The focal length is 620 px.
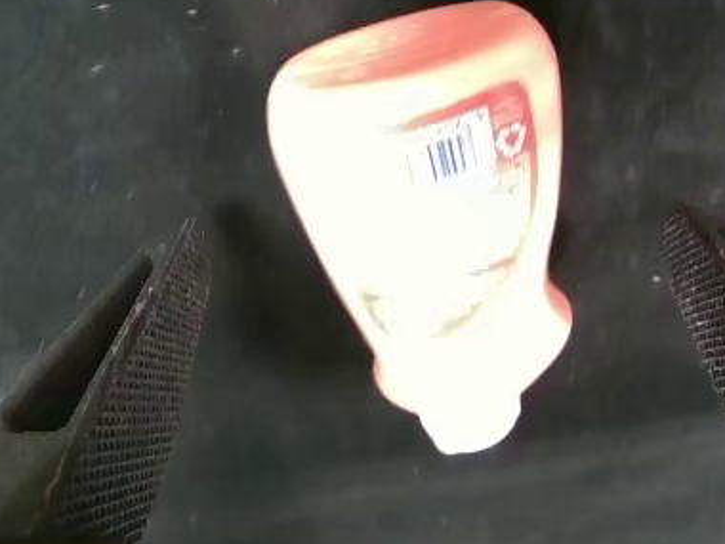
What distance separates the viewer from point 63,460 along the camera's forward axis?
72mm

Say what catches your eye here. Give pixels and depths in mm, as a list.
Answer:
- pink squeeze bottle (426, 178): 109 mm

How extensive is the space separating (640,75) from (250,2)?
0.277 feet

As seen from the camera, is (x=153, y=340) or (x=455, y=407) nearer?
(x=153, y=340)

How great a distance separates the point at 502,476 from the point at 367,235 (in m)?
0.14

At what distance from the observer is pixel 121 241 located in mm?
145

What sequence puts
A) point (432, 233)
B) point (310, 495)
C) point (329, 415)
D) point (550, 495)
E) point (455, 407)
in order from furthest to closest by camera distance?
1. point (550, 495)
2. point (310, 495)
3. point (329, 415)
4. point (455, 407)
5. point (432, 233)

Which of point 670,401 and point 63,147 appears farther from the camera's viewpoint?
point 670,401

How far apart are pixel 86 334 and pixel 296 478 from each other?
0.14 m

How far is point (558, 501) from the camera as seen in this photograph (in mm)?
241

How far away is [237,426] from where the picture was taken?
0.627 ft

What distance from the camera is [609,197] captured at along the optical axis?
15.2cm

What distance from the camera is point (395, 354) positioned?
14.1 cm

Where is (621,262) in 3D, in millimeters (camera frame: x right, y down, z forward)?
(71, -3, 166)

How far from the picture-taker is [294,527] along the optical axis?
0.23 m

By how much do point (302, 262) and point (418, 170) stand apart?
55 mm

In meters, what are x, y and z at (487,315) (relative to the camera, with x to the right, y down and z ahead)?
(0.028, 0.010, 0.135)

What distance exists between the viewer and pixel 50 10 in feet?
0.37
